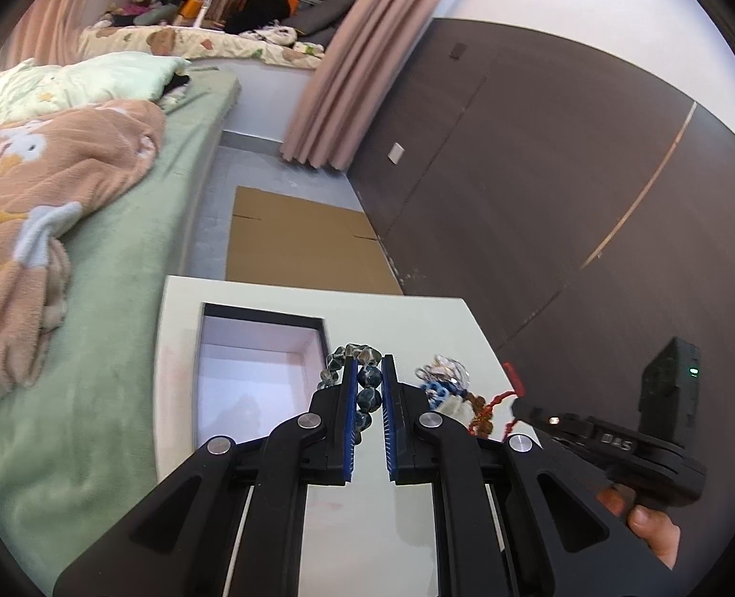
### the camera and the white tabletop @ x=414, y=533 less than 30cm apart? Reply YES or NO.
YES

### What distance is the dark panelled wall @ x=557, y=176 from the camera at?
Close to 65.0cm.

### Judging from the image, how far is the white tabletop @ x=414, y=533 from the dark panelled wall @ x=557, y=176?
Just about 86.9cm.

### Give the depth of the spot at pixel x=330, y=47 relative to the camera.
Approximately 107.0cm.

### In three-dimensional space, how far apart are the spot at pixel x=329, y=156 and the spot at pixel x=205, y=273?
I get 113.4cm.

